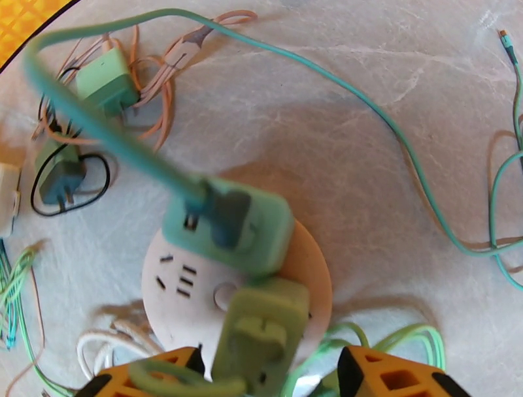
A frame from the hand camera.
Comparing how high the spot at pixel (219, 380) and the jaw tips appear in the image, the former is lower.
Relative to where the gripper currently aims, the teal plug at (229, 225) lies 1 cm to the left and 4 cm up.
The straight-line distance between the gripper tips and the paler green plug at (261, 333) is 2 cm.
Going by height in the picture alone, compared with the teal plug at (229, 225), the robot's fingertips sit lower.
